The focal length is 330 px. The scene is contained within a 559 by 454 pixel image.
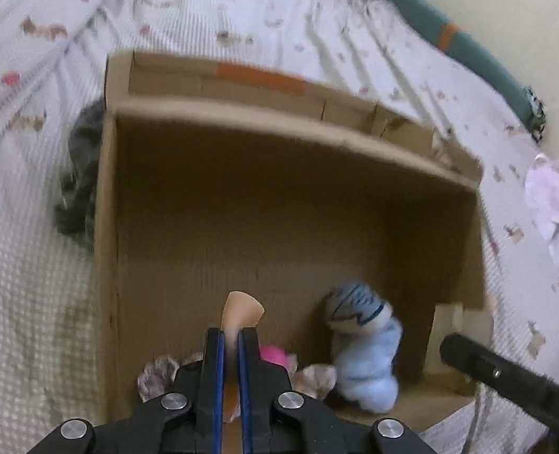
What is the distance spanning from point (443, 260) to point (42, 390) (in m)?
0.364

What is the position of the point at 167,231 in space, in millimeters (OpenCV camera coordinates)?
(-85, 3, 237)

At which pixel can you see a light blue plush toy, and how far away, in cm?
[367, 351], 23.9 cm

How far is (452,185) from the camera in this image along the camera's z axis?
24.7 cm

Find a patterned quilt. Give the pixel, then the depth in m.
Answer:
(12, 220), 0.221 m

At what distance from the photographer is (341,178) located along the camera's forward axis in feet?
0.780

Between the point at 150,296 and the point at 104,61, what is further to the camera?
the point at 104,61

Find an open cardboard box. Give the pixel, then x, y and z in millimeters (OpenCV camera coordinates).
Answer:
[286,130], at (5, -52, 170)

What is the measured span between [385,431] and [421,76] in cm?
98.5

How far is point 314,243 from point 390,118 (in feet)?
0.674

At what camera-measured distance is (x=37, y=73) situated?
30.9 cm

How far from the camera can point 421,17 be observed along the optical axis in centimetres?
114.2

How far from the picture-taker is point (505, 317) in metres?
0.386

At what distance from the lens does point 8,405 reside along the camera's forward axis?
0.475ft

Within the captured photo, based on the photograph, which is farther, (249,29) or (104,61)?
(249,29)

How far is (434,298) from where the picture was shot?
0.293 metres

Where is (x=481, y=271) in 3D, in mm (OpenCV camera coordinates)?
(183, 35, 248)

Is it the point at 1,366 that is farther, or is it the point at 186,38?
the point at 186,38

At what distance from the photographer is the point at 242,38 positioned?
1.903 feet

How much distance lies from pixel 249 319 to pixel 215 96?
0.924ft
